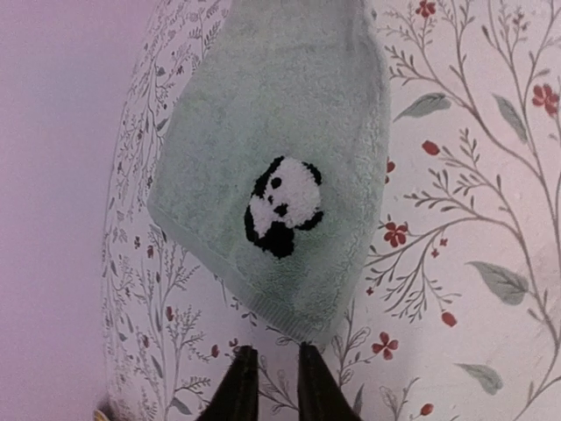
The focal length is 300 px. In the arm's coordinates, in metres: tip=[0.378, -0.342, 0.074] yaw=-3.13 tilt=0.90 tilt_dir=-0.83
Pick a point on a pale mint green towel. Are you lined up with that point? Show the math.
Pale mint green towel: at (269, 179)
Spot straight below the gripper: (363, 322)
Offset right in the image ≈ -0.064 m
Offset up in the image ≈ 0.088 m
Image right, in the arm's axes = (cos(yaw), sin(yaw)) = (cos(-3.13), sin(-3.13)) = (-1.000, -0.012)
Image up, in the arm's axes = (-sin(yaw), cos(yaw)) = (0.012, -1.000)
Move = offset right × image right + offset up × image up = -0.064 × (-1.000, -0.012) + 0.088 × (0.012, -1.000) = (0.065, -0.087) m
New position = tip + move = (0.378, -0.342) + (0.065, -0.087) = (0.443, -0.429) m
Distance to move = √(0.065² + (-0.087)²) = 0.109 m
Lined up (within 0.02 m)? 0.109 ≥ 0.02, so no
